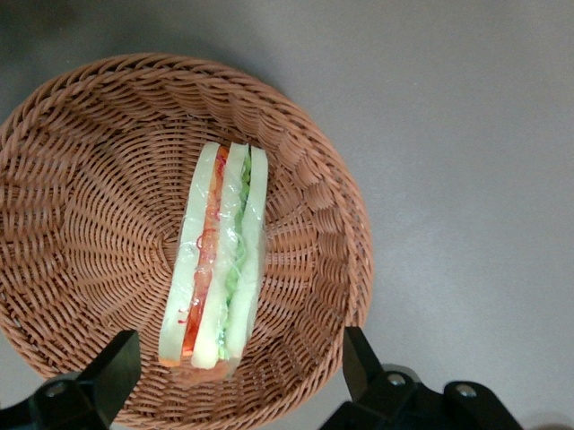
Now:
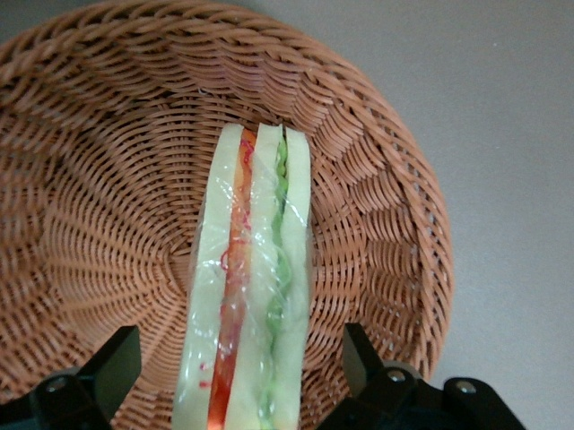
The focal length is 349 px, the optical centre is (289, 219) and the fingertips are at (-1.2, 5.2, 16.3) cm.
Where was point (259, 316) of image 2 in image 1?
[221, 280]
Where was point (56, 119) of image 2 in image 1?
[78, 135]
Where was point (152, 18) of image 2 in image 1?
[151, 68]
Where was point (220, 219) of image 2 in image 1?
[198, 213]
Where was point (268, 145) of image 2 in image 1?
[237, 159]
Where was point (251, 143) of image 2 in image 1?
[224, 158]
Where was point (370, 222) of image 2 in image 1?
[318, 219]
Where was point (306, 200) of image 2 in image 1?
[262, 201]
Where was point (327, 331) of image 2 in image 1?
[287, 305]
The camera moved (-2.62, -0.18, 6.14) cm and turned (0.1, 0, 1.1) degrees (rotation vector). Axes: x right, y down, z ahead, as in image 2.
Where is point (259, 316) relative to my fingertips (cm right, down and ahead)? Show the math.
Same point in image 1: (221, 280)
Lens distortion: small
With the camera's turn undone = (221, 280) rotated by (-0.1, 0, -1.1) degrees = (222, 282)
Disparity in x = 222 - 259 = -37 px
Pixels from centre = 222 - 289 = -67 px
Depth = (focal length × move right - pixels from centre × move ahead) / disparity = (349 × (-2.62) - (-67) × 6.14) / (-37) = (-914.38 - (-411.38)) / (-37) = -503 / (-37) = 13.6 cm
Right of the camera = (x - centre x) × depth / focal length = (259 - 289) × 13.6 / 349 = -1.2 cm
Down from the camera = (y - centre y) × depth / focal length = (316 - 219) × 13.6 / 349 = 3.8 cm
From the fingertips = (right, down, depth) - fingertips = (-1.2, 3.8, 13.6) - (-1.2, 5.2, 16.3) = (0.0, -1.4, -2.7) cm
Is that point where the fingertips would close? no
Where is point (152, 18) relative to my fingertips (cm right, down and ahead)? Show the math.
Same point in image 1: (151, 68)
Lens distortion: small
With the camera's turn undone = (151, 68) rotated by (-0.1, 0, -1.1) degrees = (148, 71)
Disparity in y = 71 - 18 = 53 px
Pixels from centre = 71 - 219 = -148 px
Depth = (focal length × move down - pixels from centre × move ahead) / disparity = (349 × (-0.18) - (-148) × 6.14) / 53 = (-62.82 - (-908.72)) / 53 = 845.9 / 53 = 16.0 cm
Right of the camera = (x - centre x) × depth / focal length = (152 - 289) × 16.0 / 349 = -6.3 cm
Down from the camera = (y - centre y) × depth / focal length = (18 - 219) × 16.0 / 349 = -9.2 cm
From the fingertips = (right, down, depth) - fingertips = (-6.3, -9.2, 16.0) - (-1.2, 5.2, 16.3) = (-5.1, -14.4, -0.3) cm
Is that point where the fingertips would close? no
